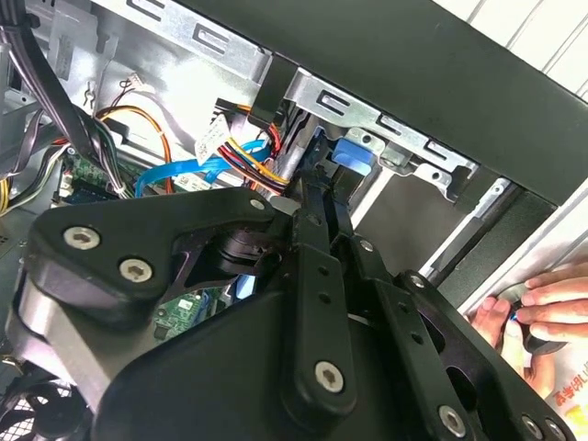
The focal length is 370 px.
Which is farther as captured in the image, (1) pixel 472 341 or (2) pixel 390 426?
(1) pixel 472 341

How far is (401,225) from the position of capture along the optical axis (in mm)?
238

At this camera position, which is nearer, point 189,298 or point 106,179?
point 106,179

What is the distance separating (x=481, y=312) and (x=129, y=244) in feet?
1.39

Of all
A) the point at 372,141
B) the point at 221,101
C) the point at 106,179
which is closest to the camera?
the point at 372,141

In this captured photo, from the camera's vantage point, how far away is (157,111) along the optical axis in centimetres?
29.7

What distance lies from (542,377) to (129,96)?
51.3cm

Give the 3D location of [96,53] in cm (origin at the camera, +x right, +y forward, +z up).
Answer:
(-12.0, 22.1, 10.1)

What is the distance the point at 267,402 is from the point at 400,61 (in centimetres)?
11.0

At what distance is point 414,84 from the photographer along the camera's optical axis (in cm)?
12.4

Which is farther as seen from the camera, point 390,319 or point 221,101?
point 221,101

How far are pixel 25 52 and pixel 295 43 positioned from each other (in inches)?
4.73

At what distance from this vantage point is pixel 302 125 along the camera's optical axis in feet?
0.64

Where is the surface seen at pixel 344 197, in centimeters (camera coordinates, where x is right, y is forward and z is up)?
(2.2, 15.4, 0.9)

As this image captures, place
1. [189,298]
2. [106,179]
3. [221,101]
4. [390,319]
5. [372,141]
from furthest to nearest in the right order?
1. [189,298]
2. [106,179]
3. [221,101]
4. [372,141]
5. [390,319]

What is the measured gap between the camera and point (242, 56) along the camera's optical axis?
0.403 feet

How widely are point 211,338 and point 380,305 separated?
4.5 cm

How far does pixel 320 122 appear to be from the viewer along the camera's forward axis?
6.25 inches

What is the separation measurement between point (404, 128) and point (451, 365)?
0.271 ft

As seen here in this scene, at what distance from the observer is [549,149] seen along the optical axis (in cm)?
13.6

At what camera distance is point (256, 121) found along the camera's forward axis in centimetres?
13.4

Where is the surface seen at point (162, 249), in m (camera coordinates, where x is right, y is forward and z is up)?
(-0.027, 0.077, -0.006)

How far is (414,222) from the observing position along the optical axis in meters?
0.22
